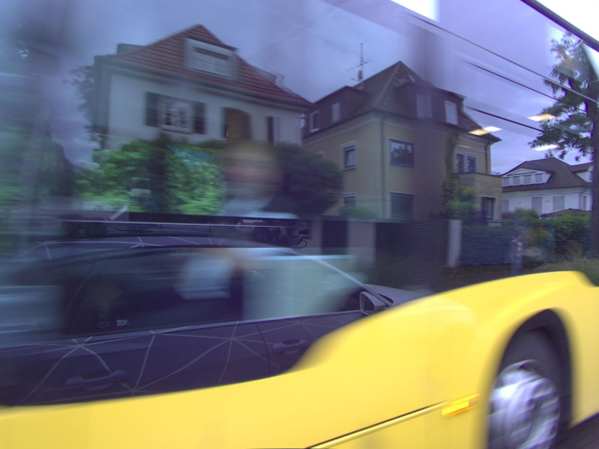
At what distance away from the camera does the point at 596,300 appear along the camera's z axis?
8.33 feet

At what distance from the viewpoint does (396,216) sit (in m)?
1.56

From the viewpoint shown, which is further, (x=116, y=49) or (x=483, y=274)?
(x=483, y=274)

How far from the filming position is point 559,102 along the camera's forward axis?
229cm

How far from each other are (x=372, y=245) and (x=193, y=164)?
2.48 ft

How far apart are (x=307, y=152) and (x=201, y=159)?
1.81ft

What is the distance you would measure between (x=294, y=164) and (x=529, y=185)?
6765 mm

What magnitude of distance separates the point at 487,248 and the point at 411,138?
1109 millimetres

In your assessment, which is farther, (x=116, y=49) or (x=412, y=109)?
(x=412, y=109)

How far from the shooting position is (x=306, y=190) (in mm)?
1566

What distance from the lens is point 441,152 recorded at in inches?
60.9

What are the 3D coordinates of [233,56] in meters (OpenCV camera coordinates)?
(-0.21, -0.51, 1.17)

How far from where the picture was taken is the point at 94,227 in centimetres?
115

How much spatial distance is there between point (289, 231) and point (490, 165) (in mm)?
5239

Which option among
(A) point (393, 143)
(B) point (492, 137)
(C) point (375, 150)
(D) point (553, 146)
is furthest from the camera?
(B) point (492, 137)

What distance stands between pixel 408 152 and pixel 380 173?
0.46 ft

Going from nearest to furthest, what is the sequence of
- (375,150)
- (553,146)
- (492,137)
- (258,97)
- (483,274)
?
(258,97) → (375,150) → (483,274) → (553,146) → (492,137)

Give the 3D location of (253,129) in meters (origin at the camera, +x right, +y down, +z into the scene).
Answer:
(-0.16, -0.33, 1.32)

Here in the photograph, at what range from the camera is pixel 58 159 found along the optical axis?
2910mm

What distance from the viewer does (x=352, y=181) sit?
1.64 m

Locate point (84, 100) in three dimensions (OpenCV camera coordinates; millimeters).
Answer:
(-591, -328, 1009)

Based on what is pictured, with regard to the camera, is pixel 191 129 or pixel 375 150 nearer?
pixel 191 129

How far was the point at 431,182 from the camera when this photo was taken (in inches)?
62.8
